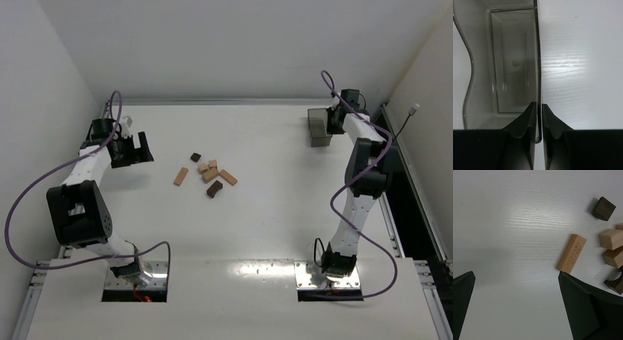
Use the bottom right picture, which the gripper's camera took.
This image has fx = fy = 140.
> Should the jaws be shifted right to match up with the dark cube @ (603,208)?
Yes
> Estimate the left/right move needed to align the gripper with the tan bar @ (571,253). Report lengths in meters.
Right: 0.100 meters
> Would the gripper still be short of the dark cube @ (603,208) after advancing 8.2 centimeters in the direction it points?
Yes
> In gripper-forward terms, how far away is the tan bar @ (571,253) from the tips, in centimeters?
9.3 centimeters
